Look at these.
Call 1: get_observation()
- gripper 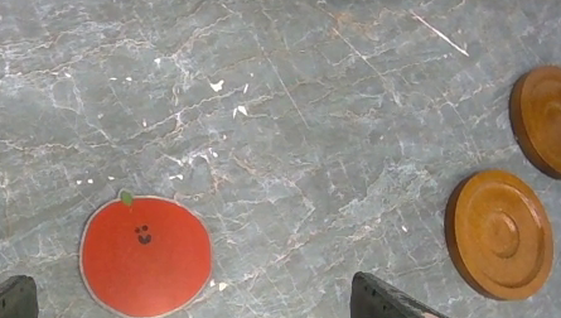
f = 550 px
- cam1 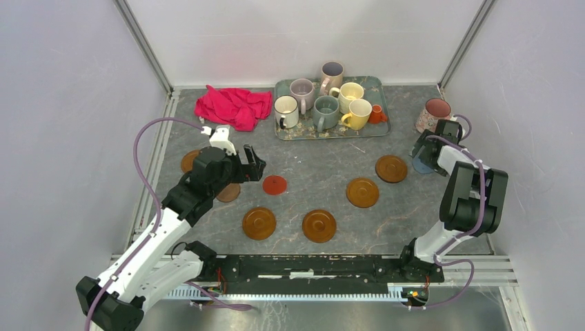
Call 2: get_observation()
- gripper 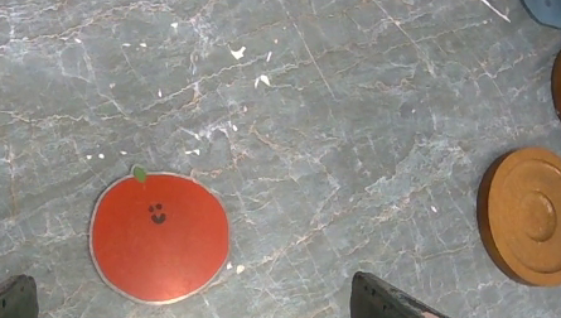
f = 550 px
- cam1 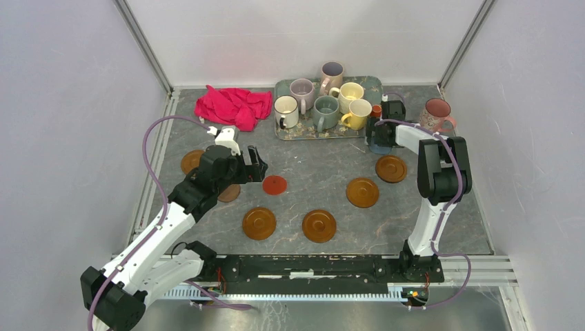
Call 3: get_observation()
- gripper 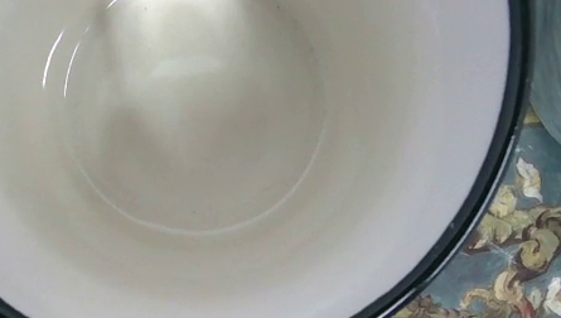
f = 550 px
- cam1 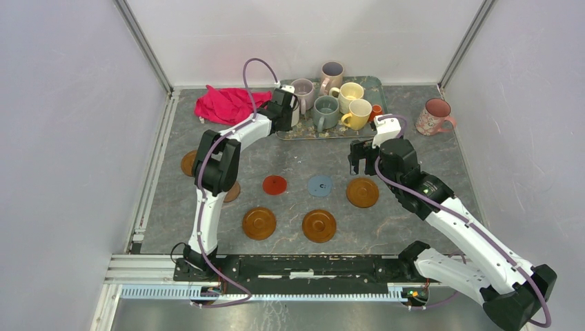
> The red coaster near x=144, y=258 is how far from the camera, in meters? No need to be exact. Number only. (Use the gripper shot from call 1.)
0.34
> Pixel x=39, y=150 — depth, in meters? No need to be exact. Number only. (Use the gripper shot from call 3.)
0.11
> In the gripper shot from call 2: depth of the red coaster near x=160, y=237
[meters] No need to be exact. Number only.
0.32
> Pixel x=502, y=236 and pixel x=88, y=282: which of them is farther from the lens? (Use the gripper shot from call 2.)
pixel x=502, y=236
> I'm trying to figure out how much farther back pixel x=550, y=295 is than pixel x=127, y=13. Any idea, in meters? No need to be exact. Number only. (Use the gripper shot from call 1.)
0.12
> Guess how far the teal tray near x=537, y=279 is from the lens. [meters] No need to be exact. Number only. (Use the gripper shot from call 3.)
0.18
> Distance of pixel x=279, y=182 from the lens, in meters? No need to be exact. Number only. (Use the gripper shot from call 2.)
0.37
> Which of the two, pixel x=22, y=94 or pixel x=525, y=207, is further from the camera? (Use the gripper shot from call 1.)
pixel x=525, y=207
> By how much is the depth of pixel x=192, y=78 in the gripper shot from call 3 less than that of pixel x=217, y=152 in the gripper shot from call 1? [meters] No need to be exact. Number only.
0.25
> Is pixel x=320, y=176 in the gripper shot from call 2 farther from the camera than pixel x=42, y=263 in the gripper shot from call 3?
Yes
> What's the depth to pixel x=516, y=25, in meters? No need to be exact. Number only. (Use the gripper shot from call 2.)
0.50
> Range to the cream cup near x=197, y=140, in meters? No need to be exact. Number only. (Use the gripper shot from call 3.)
0.13
